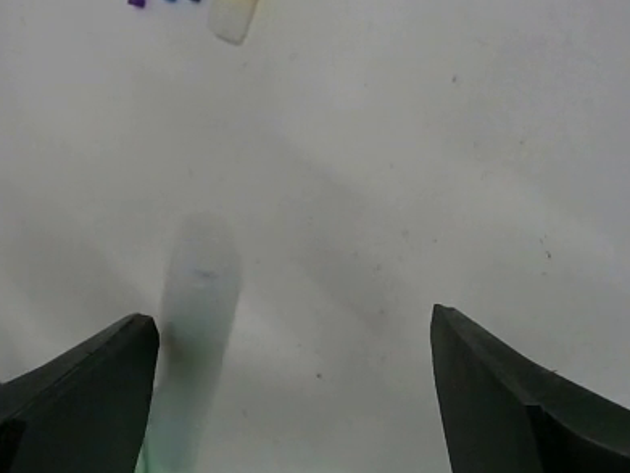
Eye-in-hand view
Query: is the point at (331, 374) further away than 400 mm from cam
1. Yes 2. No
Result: 2. No
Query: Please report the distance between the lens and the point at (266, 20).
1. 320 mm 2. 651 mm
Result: 1. 320 mm
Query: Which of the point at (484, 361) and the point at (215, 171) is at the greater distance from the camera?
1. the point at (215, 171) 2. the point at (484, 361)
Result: 1. the point at (215, 171)
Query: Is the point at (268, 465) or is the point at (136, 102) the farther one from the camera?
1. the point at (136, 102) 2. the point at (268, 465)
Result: 1. the point at (136, 102)
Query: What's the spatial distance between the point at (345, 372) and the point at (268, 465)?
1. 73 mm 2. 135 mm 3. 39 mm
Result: 1. 73 mm
